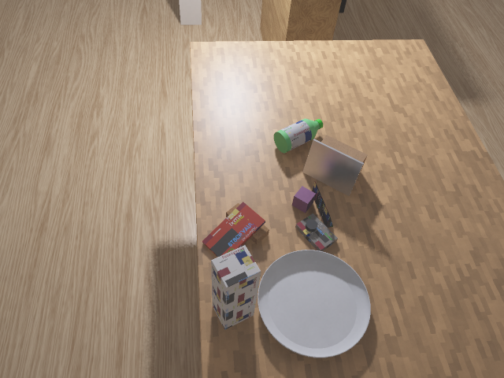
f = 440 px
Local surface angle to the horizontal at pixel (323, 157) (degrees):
78
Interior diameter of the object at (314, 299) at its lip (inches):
10.1
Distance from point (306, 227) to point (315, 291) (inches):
6.7
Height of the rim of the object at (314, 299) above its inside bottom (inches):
0.9
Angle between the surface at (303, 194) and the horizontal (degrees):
0
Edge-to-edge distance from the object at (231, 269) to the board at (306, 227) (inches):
8.9
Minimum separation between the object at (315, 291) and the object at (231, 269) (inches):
0.4
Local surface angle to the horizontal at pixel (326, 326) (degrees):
0
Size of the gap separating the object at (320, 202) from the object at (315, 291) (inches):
3.5
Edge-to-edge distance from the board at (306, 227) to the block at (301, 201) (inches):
0.7
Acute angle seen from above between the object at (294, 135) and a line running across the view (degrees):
35
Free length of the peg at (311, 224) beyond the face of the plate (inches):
0.5
